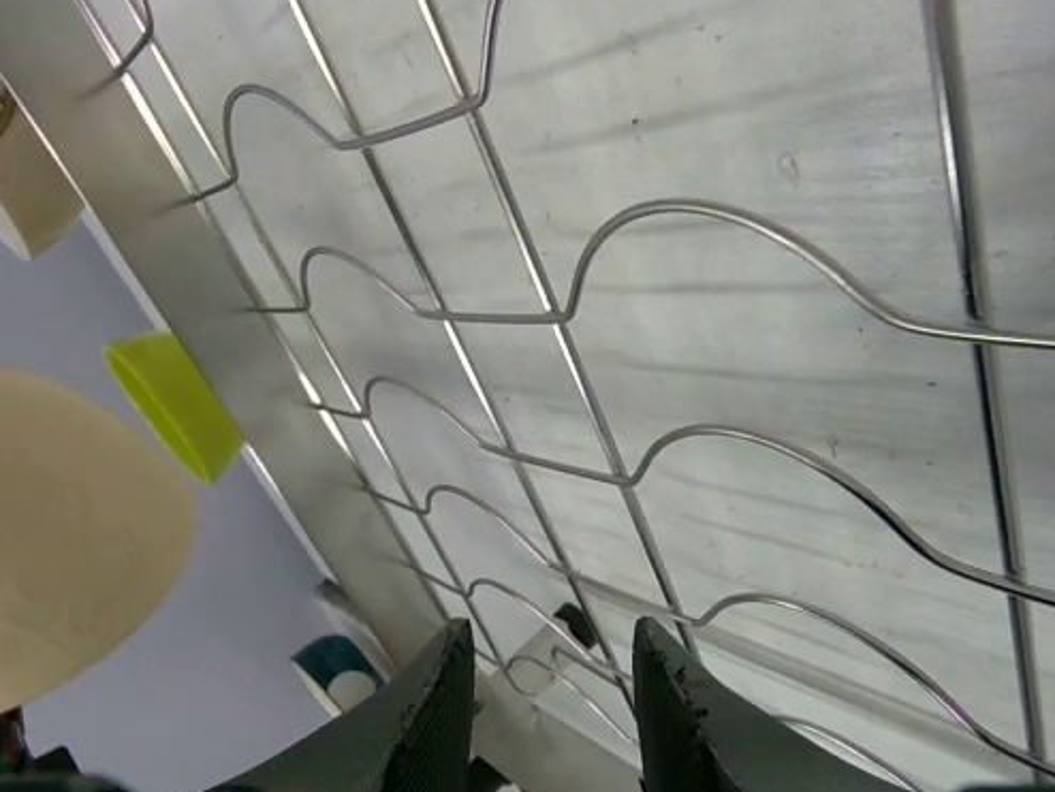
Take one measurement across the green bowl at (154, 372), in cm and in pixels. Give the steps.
Real span ≈ 9.9 cm
Edges: (131, 338), (224, 471)
Apparent span = √((224 − 131)² + (471 − 338)²) = 162 px
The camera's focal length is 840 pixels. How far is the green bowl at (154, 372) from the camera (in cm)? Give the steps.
Distance from the camera = focal length × real span / apparent span = 840 × 9.9 / 162 = 51.3 cm
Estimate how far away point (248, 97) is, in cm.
29.2
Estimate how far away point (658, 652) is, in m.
0.127
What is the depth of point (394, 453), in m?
0.416
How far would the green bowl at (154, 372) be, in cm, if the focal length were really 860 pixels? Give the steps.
Distance from the camera = focal length × real span / apparent span = 860 × 9.9 / 162 = 52.6 cm
